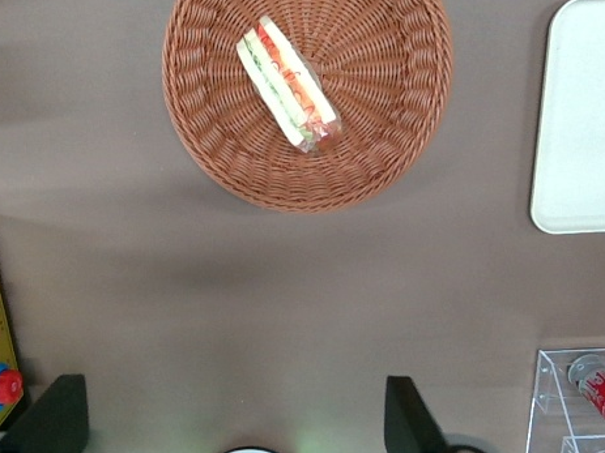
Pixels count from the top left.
Does the straight-line distance between the gripper's fingertips and the sandwich exceed 600 mm?

no

Can you confirm whether the basket at x=379, y=150 is to the right of the gripper?

yes

For the gripper to back away from the basket at x=379, y=150, is the correct image-space direction up or down?

down

